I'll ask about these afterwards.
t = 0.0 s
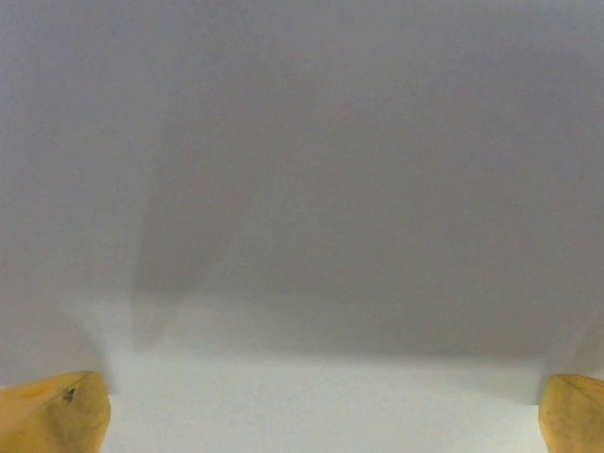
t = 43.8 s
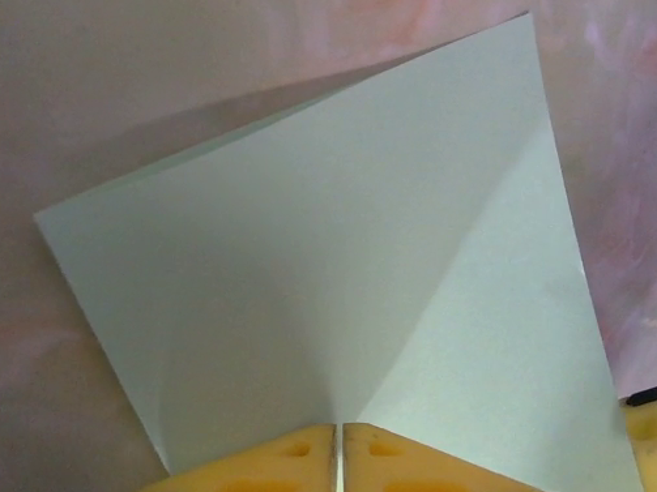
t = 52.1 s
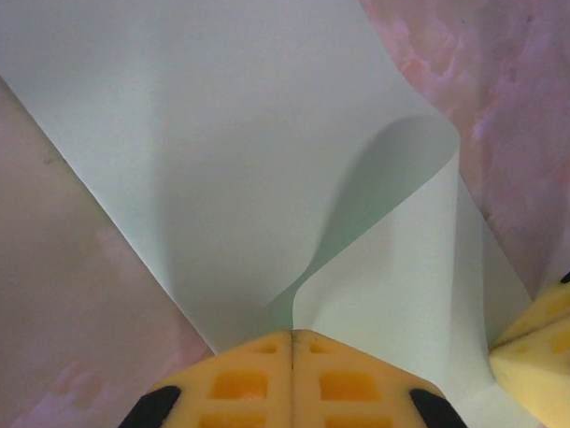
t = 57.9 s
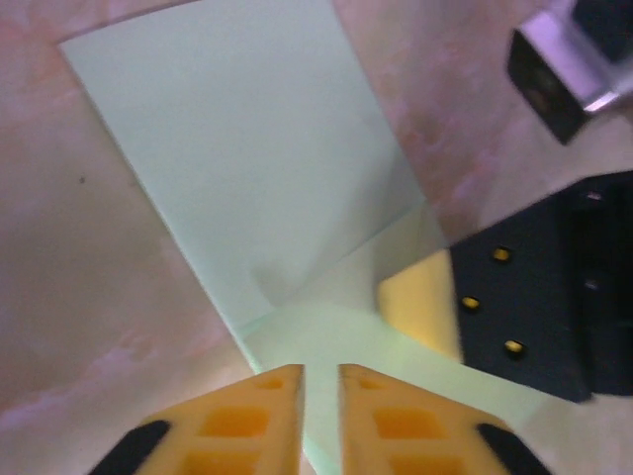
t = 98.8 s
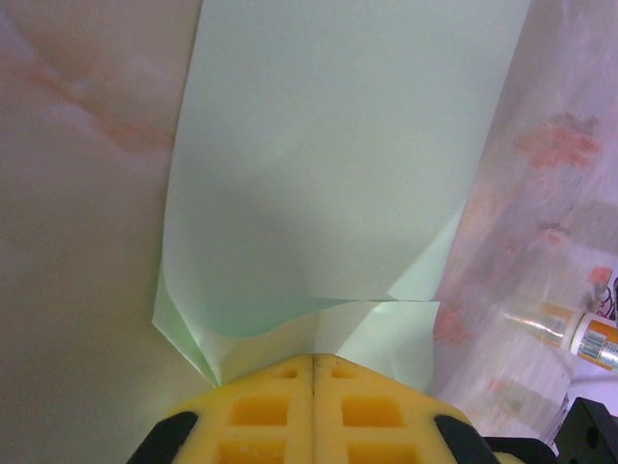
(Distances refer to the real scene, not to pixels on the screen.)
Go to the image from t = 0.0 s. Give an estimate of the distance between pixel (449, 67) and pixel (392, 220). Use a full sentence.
A straight line from pixel (449, 67) to pixel (392, 220) would be 1.1 in long.
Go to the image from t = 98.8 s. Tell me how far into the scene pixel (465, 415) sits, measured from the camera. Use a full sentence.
Along the camera's viewing axis, pixel (465, 415) is 8.1 in out.
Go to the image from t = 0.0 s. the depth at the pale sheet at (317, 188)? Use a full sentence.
The pale sheet at (317, 188) appears at a camera distance of 3.2 in.
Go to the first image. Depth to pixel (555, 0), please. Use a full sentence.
The estimated depth of pixel (555, 0) from the camera is 2.6 in.
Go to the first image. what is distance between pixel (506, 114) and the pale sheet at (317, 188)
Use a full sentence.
A straight line from pixel (506, 114) to the pale sheet at (317, 188) would be 1.4 in long.
